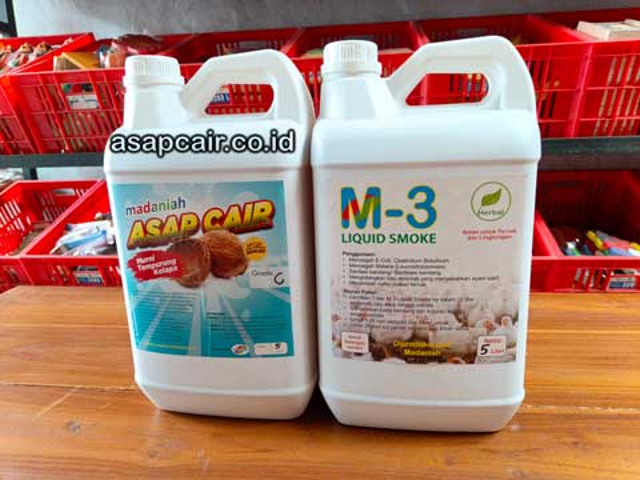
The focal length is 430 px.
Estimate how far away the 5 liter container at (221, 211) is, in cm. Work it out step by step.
Edges: (214, 56), (219, 415)
Real size ≈ 35.2 cm
Size in the image = √((219 - 214)² + (415 - 56)²) = 359 px
Depth = focal length × real size / size in the image = 430 × 35.2 / 359 = 42.2 cm
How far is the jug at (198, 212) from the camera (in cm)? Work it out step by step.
Edges: (214, 57), (216, 415)
Real size ≈ 35.2 cm
Size in the image = √((216 - 214)² + (415 - 57)²) = 358 px
Depth = focal length × real size / size in the image = 430 × 35.2 / 358 = 42.3 cm
